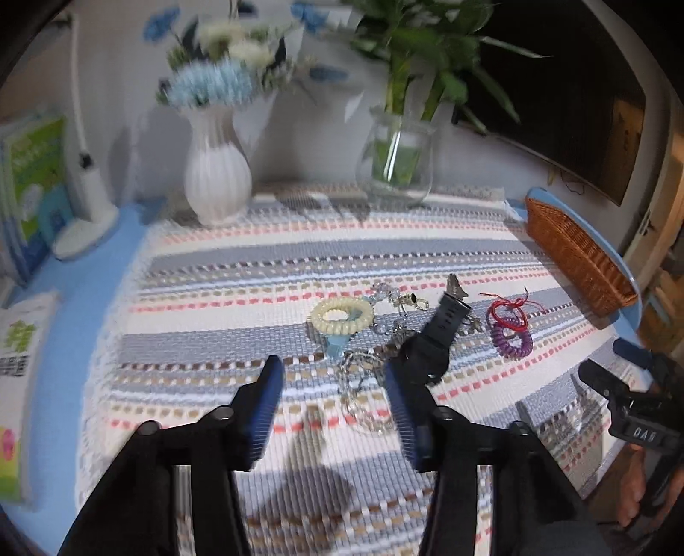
**Question:** If you stretched a string from the spot at (x=334, y=226) straight to the spot at (x=376, y=281), how long would it be? A rough figure will do.
**Answer:** around 0.11 m

**Question:** The spot at (x=401, y=127) is how far from the camera? A rough figure will do.
**Answer:** around 0.31 m

**Question:** From where this photo was taken, how far away is the spot at (x=529, y=157)? A rough figure will do.
**Answer:** around 0.49 m

**Question:** Please give distance of the spot at (x=257, y=247) from the spot at (x=423, y=446). A rough figure will do.
**Answer:** around 0.29 m

**Question:** Estimate depth: the spot at (x=257, y=247). A rough figure will do.
**Answer:** around 0.31 m

**Question:** At what distance from the camera does the spot at (x=423, y=446) appear? A rough figure will do.
**Answer:** around 0.06 m

